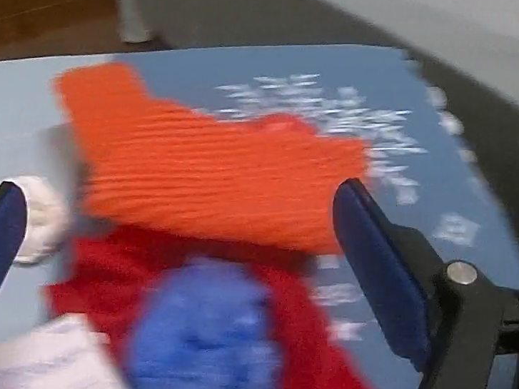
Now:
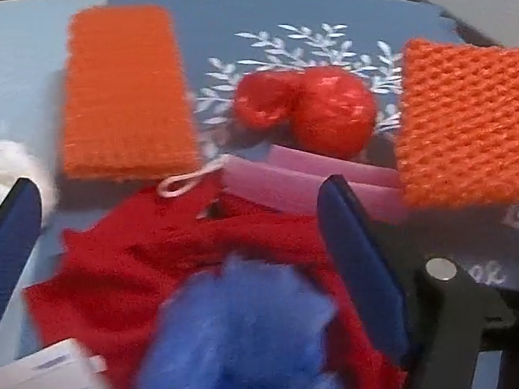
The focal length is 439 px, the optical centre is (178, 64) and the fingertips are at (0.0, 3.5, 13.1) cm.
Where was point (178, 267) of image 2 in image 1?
[159, 264]
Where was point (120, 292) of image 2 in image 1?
[116, 283]
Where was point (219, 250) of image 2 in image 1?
[191, 251]
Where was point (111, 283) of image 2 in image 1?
[109, 276]
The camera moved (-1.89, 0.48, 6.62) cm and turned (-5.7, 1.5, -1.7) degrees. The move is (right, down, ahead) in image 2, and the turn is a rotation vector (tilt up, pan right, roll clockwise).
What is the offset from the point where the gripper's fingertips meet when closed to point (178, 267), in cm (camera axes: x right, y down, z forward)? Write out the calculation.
Same point in image 1: (159, 264)
Lens distortion: too large to triangulate
Depth by eye: about 15.7 cm
Right of the camera: about 0.0 cm
Down from the camera: about 7.9 cm
Offset = (right, down, depth) - fingertips = (0.0, 7.9, 15.7) - (0.0, 3.5, 13.1) = (0.0, 4.4, 2.6) cm
Between the fingers? no
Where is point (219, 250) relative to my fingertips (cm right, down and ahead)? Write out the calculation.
Same point in image 1: (191, 251)
Lens distortion: too large to triangulate
Depth by eye: about 15.6 cm
Right of the camera: about 1.6 cm
Down from the camera: about 7.1 cm
Offset = (right, down, depth) - fingertips = (1.6, 7.1, 15.6) - (0.0, 3.5, 13.1) = (1.6, 3.6, 2.5) cm
Between the fingers? no
